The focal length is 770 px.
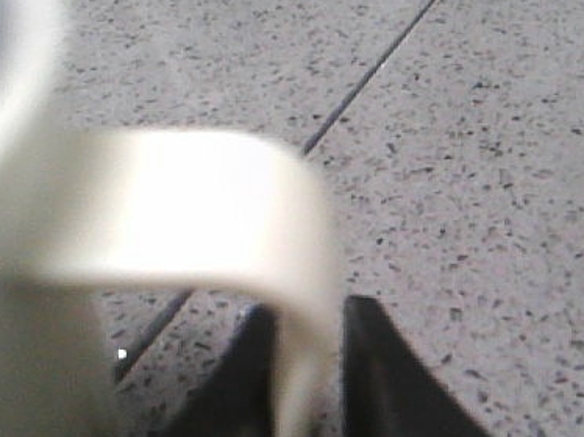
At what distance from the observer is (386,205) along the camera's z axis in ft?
0.59

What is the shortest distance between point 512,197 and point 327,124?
53 mm

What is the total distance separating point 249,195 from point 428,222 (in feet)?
0.34

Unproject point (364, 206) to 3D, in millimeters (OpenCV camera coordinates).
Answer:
(17, -3, 181)

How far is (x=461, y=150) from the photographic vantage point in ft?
0.64

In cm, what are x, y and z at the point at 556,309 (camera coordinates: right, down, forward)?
(5.4, 1.8, 15.8)

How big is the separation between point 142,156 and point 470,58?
162 mm

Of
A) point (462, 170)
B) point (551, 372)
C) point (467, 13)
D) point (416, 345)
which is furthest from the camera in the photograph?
point (467, 13)

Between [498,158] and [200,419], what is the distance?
0.423ft

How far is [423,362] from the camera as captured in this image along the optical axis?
9.7 centimetres

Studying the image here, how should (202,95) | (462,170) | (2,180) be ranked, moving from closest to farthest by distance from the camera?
(2,180) → (462,170) → (202,95)

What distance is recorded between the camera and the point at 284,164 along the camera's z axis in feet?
0.29

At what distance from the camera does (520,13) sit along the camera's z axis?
241 mm

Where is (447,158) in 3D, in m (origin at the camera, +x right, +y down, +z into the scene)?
(0.039, -0.015, 0.192)

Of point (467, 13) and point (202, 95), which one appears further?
point (467, 13)

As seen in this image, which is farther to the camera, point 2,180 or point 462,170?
point 462,170

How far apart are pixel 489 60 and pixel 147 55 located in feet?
0.34

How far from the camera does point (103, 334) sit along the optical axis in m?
0.15

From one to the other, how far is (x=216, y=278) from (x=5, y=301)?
0.065 ft

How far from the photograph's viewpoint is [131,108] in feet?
0.70

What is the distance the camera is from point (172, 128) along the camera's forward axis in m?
0.21

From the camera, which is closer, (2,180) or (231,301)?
(2,180)

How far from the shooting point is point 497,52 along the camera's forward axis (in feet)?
0.74
